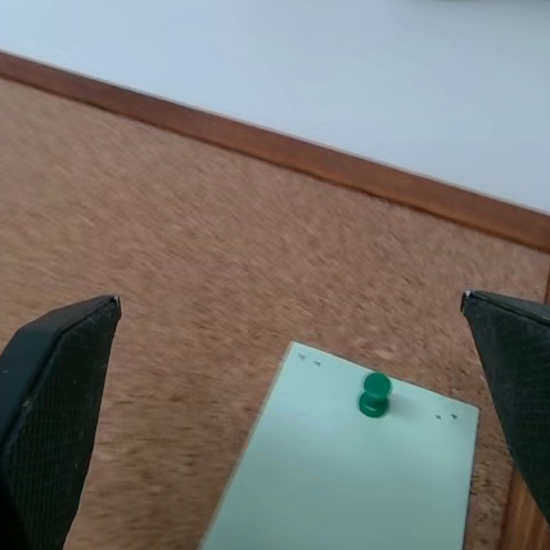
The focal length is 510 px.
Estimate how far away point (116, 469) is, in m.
0.116
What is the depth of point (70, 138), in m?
0.206
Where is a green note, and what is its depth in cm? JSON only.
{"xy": [351, 470], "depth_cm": 11.6}
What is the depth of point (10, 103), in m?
0.225
